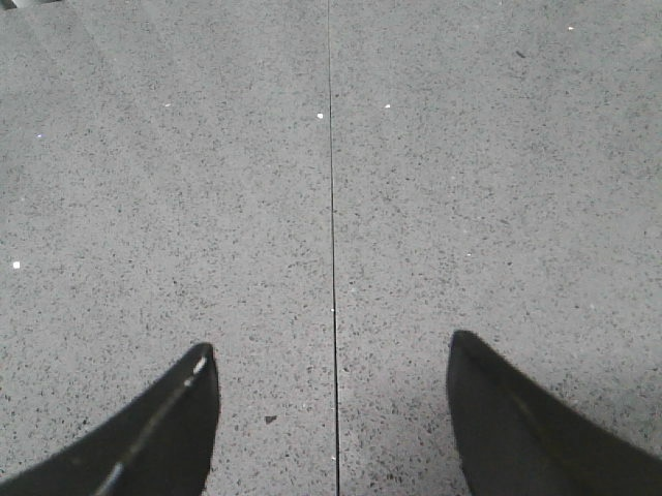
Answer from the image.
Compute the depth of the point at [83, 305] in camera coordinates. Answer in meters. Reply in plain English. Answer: 0.383m.
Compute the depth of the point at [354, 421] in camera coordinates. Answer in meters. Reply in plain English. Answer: 0.310m.
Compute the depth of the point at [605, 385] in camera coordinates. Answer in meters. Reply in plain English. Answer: 0.299m.
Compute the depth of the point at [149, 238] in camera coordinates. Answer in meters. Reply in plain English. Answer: 0.407m.
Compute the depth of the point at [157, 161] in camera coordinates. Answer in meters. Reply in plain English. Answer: 0.449m.
